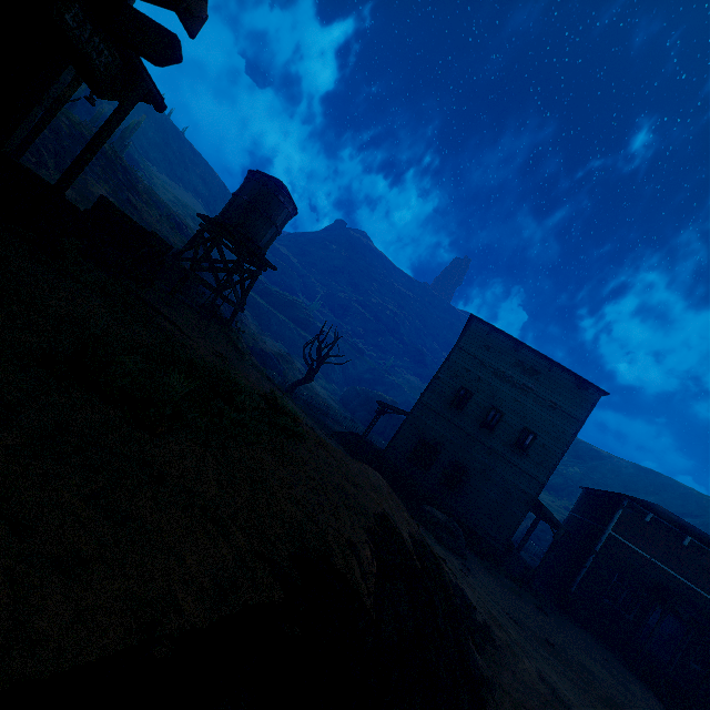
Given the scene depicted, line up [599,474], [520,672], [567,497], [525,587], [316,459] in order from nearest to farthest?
[316,459]
[520,672]
[525,587]
[567,497]
[599,474]

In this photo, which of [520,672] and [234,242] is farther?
[234,242]

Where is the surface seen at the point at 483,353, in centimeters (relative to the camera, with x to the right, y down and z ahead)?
(759, -10, 2102)

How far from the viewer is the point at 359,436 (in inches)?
951

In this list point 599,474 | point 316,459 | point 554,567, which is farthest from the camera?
point 599,474

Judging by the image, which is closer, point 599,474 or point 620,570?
point 620,570

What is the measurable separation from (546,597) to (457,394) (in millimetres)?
11960

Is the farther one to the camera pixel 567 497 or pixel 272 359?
pixel 567 497

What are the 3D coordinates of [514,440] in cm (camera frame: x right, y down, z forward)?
(888, 480, 1981)

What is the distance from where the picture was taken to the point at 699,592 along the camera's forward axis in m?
17.7

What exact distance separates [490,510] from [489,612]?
32.9 ft

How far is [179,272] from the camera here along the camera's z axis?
18.0 meters

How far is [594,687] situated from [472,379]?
1319 cm

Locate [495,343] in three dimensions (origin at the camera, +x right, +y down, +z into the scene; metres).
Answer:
(8.31, -0.69, 21.02)

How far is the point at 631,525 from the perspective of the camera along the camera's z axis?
19250mm

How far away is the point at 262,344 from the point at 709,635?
35.0 meters

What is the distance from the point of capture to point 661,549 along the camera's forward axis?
61.0ft

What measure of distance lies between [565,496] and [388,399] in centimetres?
3120

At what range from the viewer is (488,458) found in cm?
1984

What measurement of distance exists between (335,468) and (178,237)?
2890 centimetres

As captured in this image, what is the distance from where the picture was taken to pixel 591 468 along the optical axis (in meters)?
64.6

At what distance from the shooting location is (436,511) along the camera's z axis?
659 inches

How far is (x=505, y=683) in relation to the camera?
26.0 ft
